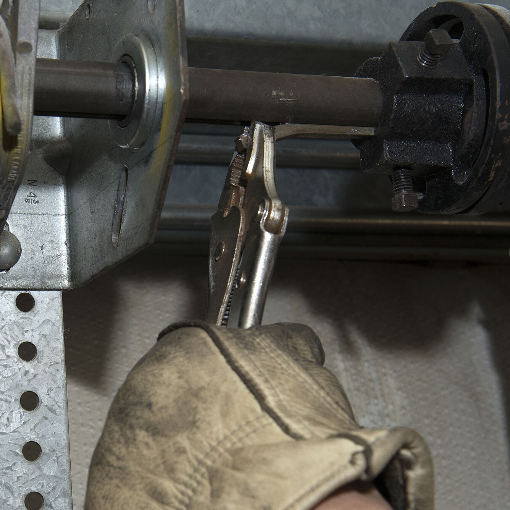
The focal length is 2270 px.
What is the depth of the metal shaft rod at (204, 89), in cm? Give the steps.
Endpoints: (34, 85), (381, 105)
Real size: about 16.4 cm
Size in pixels = sqrt((381 - 34)^2 + (105 - 85)^2) = 348 px
Depth = focal length * real size / size in pixels = 2270 * 16.4 / 348 = 107.0 cm
